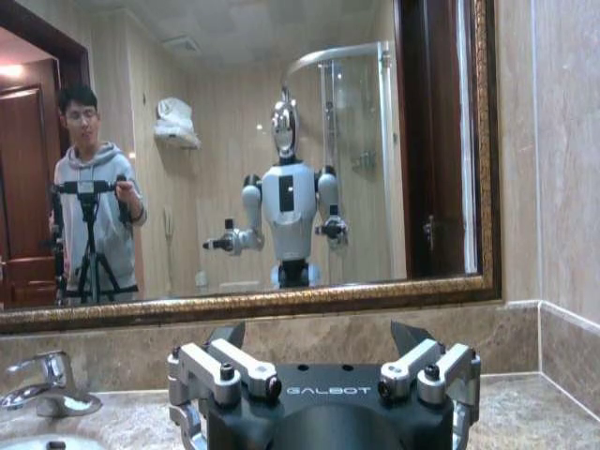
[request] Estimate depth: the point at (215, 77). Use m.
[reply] 3.14
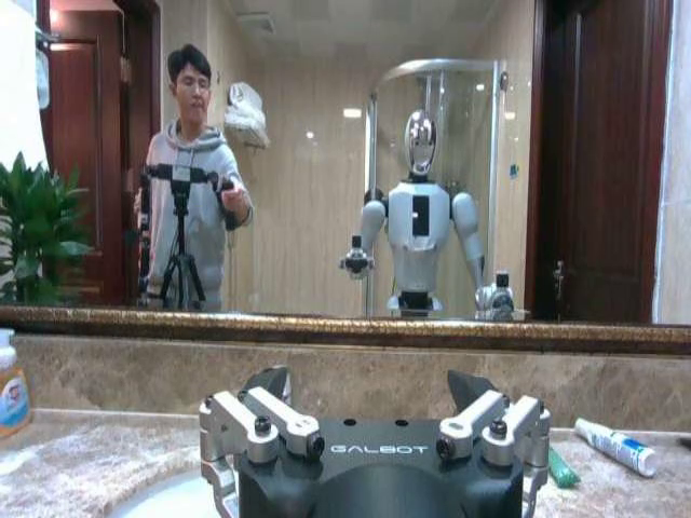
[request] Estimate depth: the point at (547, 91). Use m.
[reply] 1.84
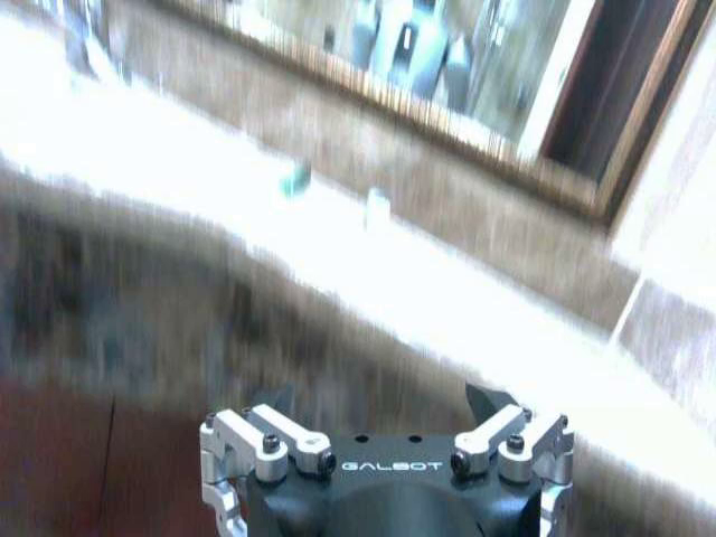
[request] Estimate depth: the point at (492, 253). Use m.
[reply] 0.66
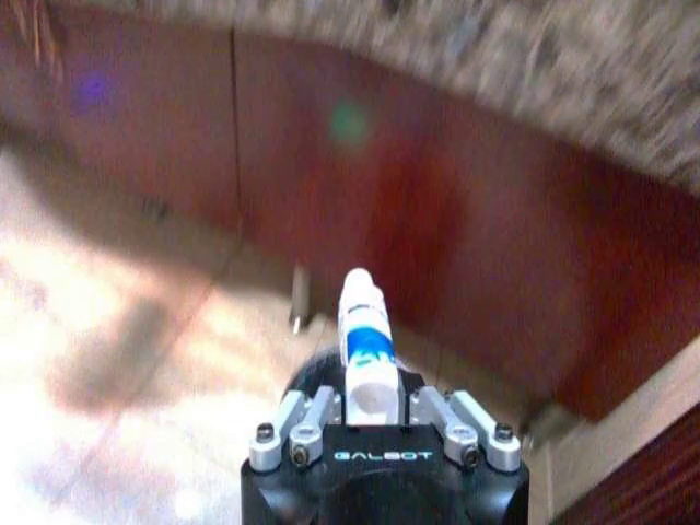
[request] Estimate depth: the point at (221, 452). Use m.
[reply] 0.72
